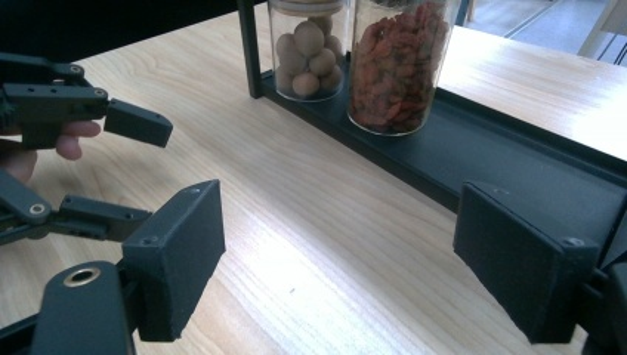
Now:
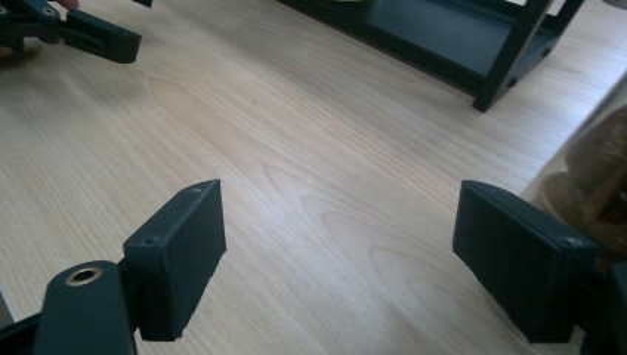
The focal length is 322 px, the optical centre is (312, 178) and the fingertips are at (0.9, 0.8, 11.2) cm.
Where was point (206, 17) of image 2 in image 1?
[226, 143]
